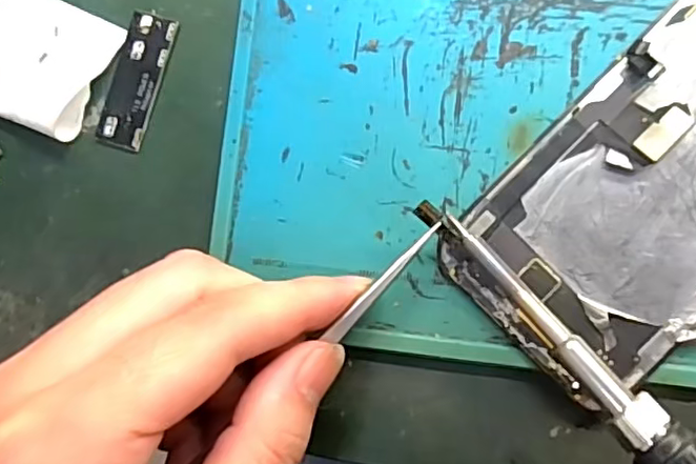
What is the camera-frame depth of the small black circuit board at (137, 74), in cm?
20.1
